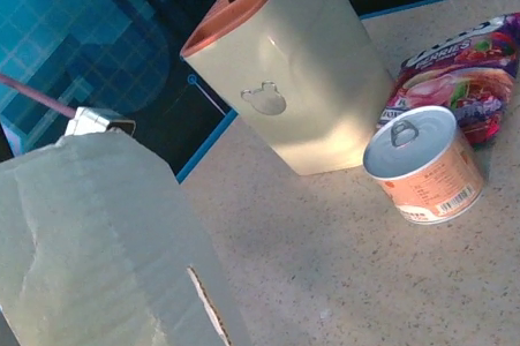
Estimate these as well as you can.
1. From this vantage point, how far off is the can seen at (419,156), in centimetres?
34.1cm
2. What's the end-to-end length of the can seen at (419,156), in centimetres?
9.5cm
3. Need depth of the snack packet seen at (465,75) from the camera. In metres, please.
0.396m
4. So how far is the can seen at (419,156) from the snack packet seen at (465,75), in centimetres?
11.9cm
